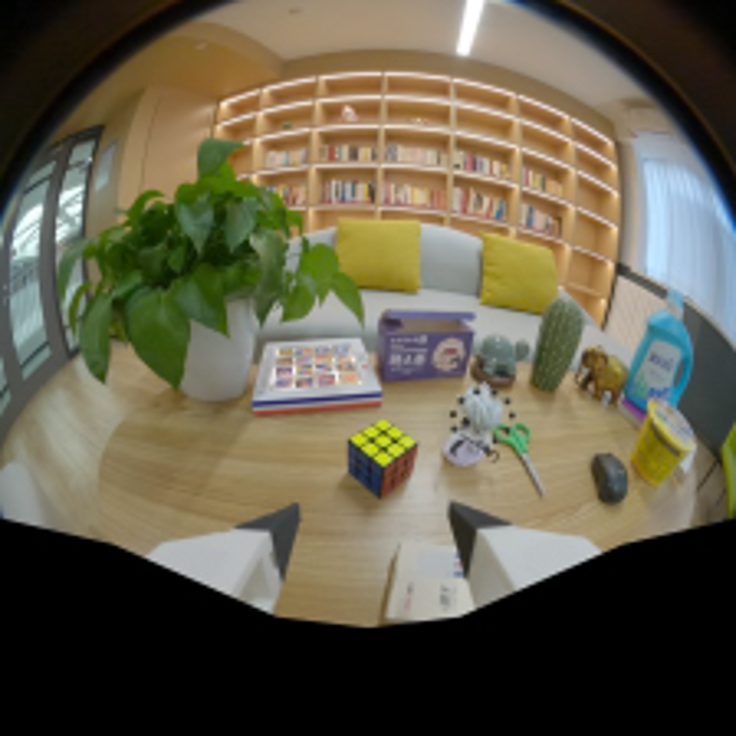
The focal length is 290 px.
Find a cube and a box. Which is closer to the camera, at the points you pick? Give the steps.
Cube: pixel (382, 455), depth: about 27.2 cm
Box: pixel (412, 346), depth: about 45.5 cm
Depths: 27.2 < 45.5
Answer: cube
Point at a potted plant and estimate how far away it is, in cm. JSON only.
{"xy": [188, 280], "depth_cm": 24.6}
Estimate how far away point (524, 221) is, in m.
2.007
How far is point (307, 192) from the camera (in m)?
1.998
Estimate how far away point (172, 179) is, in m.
1.675
